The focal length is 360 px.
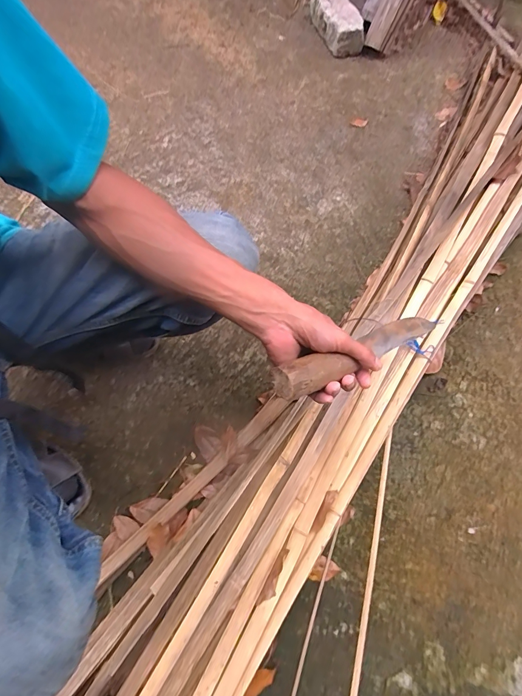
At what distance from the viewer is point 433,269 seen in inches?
26.71

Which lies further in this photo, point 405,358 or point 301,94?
point 301,94

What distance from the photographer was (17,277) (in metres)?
0.415

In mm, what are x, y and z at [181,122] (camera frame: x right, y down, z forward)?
(-204, -580, 919)

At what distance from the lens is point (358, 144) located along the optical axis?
0.881 meters

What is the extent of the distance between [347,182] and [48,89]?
71.7 cm

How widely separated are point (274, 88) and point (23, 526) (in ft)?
3.614

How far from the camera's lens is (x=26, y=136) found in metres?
0.269

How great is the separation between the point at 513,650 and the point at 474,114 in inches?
43.96

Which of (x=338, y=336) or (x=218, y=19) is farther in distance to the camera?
(x=218, y=19)

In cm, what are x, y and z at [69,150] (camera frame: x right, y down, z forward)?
(-16.7, -17.2, 31.1)

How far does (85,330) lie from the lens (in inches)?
17.74

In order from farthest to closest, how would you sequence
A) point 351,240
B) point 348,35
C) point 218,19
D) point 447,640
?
point 218,19
point 348,35
point 351,240
point 447,640

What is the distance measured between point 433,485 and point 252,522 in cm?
33.5

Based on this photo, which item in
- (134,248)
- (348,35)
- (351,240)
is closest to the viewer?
(134,248)

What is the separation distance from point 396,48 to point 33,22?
3.620 feet

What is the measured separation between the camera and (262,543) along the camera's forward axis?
0.533 metres

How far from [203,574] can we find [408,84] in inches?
48.37

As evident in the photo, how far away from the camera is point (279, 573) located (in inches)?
20.37

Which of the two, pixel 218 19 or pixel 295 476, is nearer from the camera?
pixel 295 476

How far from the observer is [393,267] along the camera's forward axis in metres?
0.699

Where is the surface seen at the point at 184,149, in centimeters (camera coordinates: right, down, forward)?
(-19.0, -49.7, 89.2)

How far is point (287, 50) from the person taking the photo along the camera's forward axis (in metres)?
1.012
